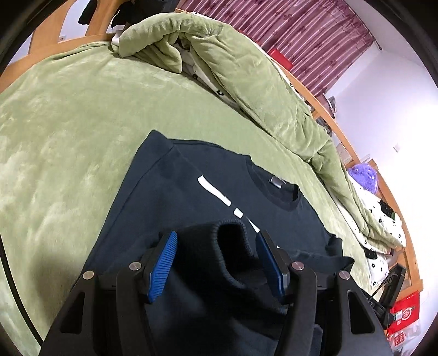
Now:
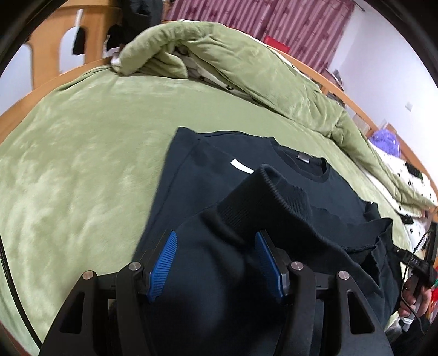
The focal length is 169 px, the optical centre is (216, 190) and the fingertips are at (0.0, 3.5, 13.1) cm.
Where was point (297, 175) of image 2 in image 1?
[265, 200]
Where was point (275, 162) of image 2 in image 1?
[244, 183]
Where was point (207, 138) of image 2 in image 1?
[179, 146]
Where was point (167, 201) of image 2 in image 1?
[123, 212]
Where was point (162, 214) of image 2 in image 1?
[116, 226]
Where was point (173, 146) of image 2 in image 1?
[140, 151]
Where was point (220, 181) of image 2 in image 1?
[181, 199]
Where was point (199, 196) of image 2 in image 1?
[157, 212]
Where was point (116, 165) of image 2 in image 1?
[82, 160]
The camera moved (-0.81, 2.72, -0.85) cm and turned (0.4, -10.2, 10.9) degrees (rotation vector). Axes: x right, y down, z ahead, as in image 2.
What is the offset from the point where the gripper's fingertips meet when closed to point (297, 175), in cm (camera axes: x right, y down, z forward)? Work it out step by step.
Same point in image 1: (265, 200)
Lens distortion: too large to triangulate
Depth ≈ 29.6 cm
Right of the camera ≈ 15.6 cm
Down from the camera ≈ -3.0 cm
Offset = (right, down, depth) − fingertips = (15.6, -3.0, 29.6) − (0.0, 3.5, 13.1) = (15.6, -6.5, 16.5) cm
Between the fingers? no
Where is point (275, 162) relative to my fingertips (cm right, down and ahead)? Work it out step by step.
Same point in image 1: (244, 183)
Lens distortion: too large to triangulate
Depth ≈ 29.1 cm
Right of the camera ≈ 10.7 cm
Down from the camera ≈ -5.2 cm
Offset = (right, down, depth) − fingertips = (10.7, -5.2, 29.1) − (0.0, 3.5, 13.1) = (10.7, -8.7, 16.0) cm
Between the fingers? no
